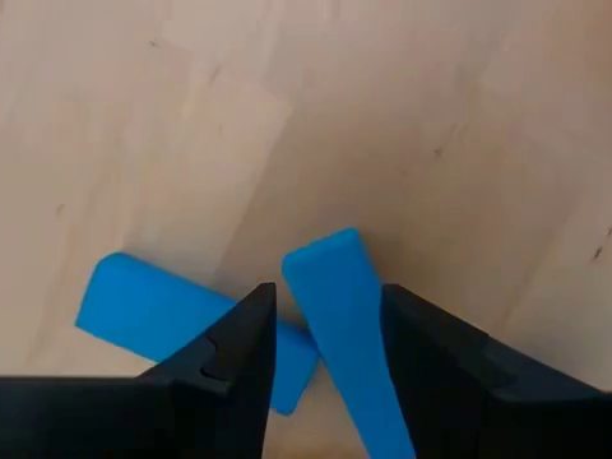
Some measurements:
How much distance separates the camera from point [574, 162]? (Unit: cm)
13.2 cm

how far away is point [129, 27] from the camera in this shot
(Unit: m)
0.122 m

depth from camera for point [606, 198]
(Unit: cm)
13.4 cm

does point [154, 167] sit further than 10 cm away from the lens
yes

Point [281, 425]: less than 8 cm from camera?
no

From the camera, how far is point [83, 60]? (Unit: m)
0.124 m

